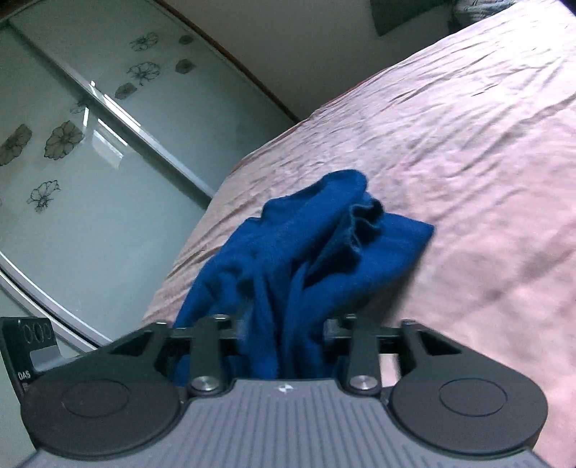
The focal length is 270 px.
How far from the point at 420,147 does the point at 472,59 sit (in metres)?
0.202

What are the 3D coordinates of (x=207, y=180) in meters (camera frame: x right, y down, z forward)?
(-0.326, -0.248, 1.052)

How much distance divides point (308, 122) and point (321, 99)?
93.7 cm

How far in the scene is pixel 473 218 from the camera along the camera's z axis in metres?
0.138

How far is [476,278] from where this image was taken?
11.7 centimetres

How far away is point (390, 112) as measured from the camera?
1.010 ft

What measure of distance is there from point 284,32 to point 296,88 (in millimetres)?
347

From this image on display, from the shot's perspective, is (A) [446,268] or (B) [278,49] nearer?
(A) [446,268]

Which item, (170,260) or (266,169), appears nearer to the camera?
(266,169)

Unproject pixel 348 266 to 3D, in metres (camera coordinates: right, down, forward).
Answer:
(0.033, 0.014, 0.141)

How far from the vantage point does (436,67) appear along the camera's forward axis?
0.294 m

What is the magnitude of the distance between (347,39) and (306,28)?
21.0 centimetres

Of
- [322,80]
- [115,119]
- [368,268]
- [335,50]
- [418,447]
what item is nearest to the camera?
[418,447]

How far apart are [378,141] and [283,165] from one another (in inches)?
8.74

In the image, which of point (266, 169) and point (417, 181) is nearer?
point (417, 181)

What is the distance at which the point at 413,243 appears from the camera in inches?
5.98

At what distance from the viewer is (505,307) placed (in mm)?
94

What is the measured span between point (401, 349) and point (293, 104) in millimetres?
1589

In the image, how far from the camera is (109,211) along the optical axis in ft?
2.581

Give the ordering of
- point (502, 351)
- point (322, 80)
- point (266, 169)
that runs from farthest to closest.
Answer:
point (322, 80) > point (266, 169) > point (502, 351)

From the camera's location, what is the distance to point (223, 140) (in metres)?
1.150

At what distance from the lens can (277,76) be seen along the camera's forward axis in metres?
1.304

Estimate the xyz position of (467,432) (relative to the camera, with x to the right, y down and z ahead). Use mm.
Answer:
(36, 38, 34)
